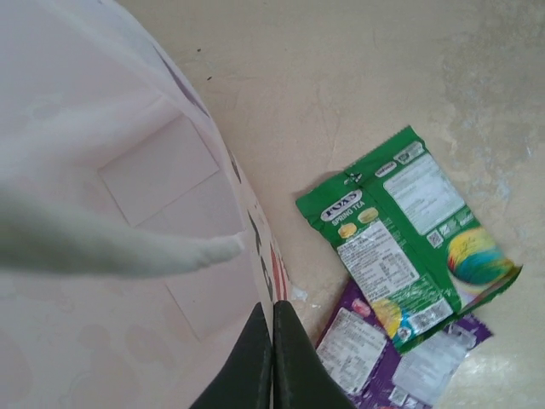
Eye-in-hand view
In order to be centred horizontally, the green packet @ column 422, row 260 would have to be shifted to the left.
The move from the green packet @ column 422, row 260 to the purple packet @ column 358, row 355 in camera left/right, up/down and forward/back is 5 cm left, 9 cm down and 1 cm forward.
